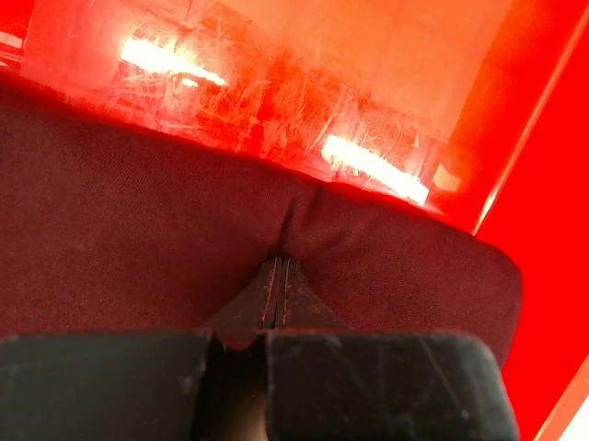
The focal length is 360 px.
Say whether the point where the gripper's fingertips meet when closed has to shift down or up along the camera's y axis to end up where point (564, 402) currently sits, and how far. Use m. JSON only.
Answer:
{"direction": "down", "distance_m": 0.051}

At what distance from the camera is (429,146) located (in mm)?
174

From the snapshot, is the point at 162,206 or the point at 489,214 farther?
the point at 489,214

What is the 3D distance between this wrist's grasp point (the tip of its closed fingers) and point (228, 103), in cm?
7.2

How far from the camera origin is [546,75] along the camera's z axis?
17.1cm

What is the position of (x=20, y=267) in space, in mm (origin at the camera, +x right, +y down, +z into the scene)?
(-95, 15, 123)

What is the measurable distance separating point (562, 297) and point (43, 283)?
19.2 centimetres

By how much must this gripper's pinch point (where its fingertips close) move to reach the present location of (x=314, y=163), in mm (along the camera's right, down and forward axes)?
(14, -45, 18)

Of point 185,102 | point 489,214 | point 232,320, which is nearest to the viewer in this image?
point 232,320

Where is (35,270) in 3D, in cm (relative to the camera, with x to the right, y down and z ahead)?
(-9.1, 1.6, 12.4)

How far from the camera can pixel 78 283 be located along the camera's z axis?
0.126m

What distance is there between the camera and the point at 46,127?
124 millimetres

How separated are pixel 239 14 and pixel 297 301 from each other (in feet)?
0.393

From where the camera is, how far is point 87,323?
5.04 inches

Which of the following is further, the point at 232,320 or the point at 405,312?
the point at 405,312

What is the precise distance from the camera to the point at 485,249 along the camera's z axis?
14.6 centimetres

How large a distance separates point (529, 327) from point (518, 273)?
2.2 cm

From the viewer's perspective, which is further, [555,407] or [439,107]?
[439,107]

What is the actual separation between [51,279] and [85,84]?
0.078m

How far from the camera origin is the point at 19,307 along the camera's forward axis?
4.85 inches

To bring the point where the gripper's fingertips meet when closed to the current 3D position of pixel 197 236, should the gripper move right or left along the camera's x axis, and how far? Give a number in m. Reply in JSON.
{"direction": "left", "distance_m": 0.030}

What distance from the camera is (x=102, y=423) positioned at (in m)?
0.029

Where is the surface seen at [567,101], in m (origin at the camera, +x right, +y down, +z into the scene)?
(0.124, -0.057, 0.164)

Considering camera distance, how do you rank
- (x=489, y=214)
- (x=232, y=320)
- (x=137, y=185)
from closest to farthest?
1. (x=232, y=320)
2. (x=137, y=185)
3. (x=489, y=214)

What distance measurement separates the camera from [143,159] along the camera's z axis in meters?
0.128

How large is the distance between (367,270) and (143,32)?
0.128 m
